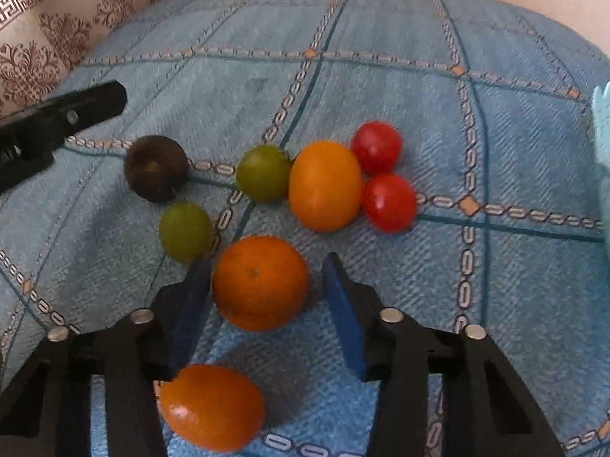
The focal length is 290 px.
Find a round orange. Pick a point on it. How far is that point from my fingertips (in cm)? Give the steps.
Where the fingertips would meet: at (266, 268), depth: about 12.9 cm
Round orange: at (260, 280), depth: about 9.9 cm
Forward = object depth - fingertip depth = 9.9 - 12.9 = -3.0 cm
Right of the fingertips: about -0.2 cm
Down from the fingertips: about -0.4 cm
Straight-line distance = sqrt(forward^2 + right^2 + down^2) = sqrt((-3.0)^2 + (-0.2)^2 + (-0.4)^2) = 3.0 cm
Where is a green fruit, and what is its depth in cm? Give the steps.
Pixel: (263, 171)
Opposite edges: (259, 203), (267, 144)
Apparent size = sqrt((267 - 259)^2 + (203 - 144)^2) = 60 px
Real size: about 3.0 cm
Distance = focal length * real size / apparent size = 290 * 3.0 / 60 = 14.5 cm
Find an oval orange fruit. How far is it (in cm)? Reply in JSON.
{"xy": [213, 406], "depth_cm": 7.7}
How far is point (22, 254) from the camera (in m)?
0.17
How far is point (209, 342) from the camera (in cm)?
11.8
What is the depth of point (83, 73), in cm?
31.9
